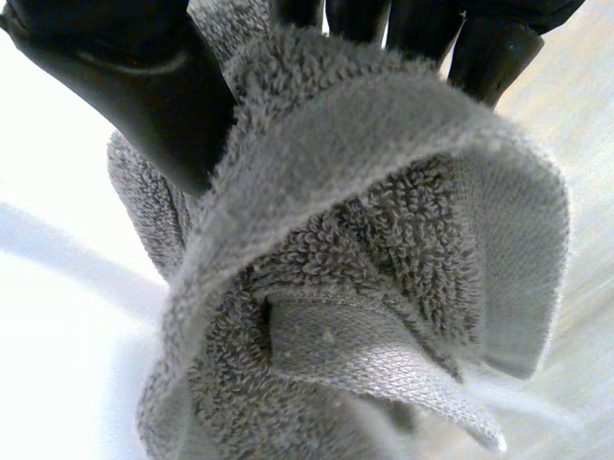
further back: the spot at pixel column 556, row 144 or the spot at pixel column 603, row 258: the spot at pixel column 556, row 144
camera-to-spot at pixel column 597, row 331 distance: 18.5 inches
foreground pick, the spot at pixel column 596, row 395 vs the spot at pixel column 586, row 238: the spot at pixel column 596, row 395
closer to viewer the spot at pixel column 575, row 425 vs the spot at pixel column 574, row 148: the spot at pixel column 575, row 425
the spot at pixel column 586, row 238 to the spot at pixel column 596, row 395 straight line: 8.1 inches
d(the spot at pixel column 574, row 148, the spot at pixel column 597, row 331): 11.1 inches
